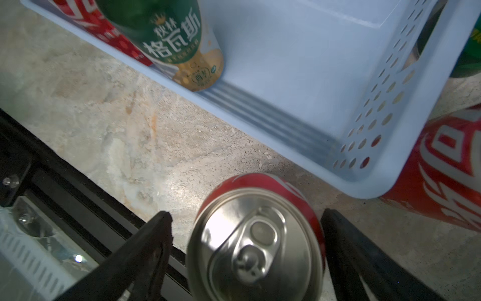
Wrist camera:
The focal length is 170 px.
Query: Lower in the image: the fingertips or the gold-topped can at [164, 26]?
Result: the fingertips
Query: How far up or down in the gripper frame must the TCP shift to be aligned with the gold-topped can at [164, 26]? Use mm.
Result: 105 mm up
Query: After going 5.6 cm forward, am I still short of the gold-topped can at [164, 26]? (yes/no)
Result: yes
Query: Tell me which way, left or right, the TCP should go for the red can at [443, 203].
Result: right
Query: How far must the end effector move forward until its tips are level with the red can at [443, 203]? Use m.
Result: 0.007 m
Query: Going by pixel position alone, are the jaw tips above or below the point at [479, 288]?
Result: above
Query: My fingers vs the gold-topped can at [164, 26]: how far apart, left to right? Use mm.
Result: 54 mm to the left
